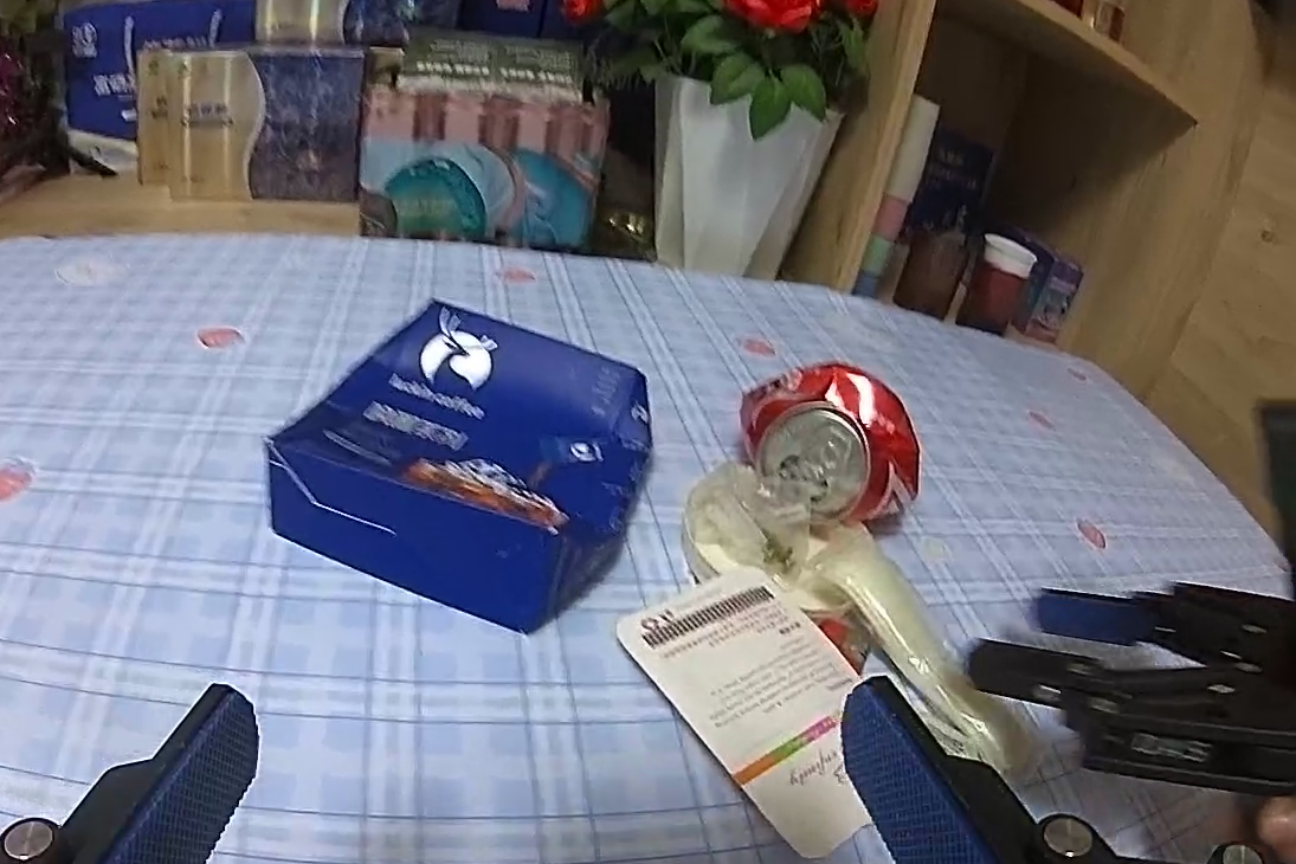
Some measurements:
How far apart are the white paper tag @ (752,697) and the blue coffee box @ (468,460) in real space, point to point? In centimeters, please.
15.4 centimeters.

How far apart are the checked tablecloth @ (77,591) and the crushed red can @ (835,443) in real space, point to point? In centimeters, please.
31.3 centimeters.

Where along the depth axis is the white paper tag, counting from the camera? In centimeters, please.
22.3 centimeters.

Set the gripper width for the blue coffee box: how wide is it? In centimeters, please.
14.9 centimeters.

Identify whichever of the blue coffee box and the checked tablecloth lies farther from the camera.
The blue coffee box.

